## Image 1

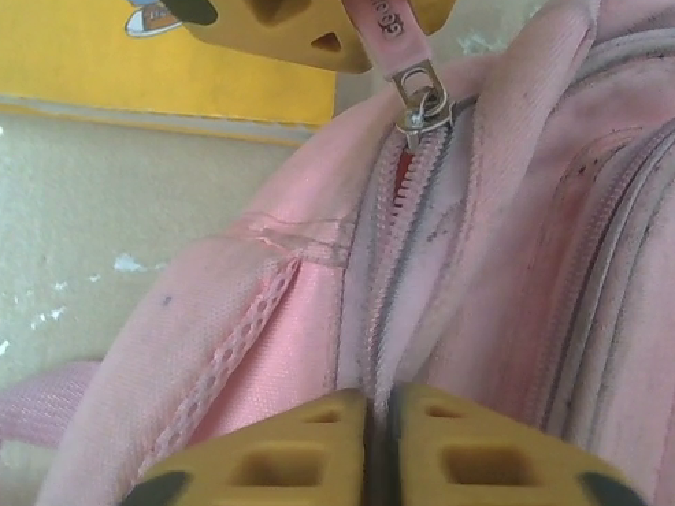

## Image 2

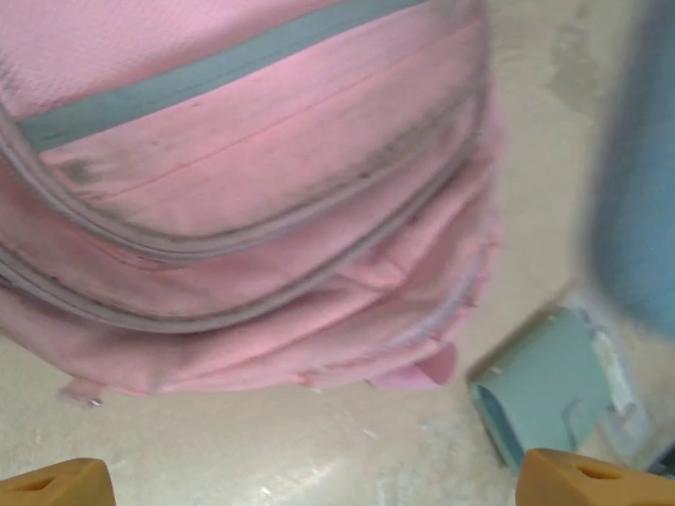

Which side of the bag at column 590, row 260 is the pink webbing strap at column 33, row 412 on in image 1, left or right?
left
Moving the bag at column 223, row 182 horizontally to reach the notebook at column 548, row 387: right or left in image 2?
right
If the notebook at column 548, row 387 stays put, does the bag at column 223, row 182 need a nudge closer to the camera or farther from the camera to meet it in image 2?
farther
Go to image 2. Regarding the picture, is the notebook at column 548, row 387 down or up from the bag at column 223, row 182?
down
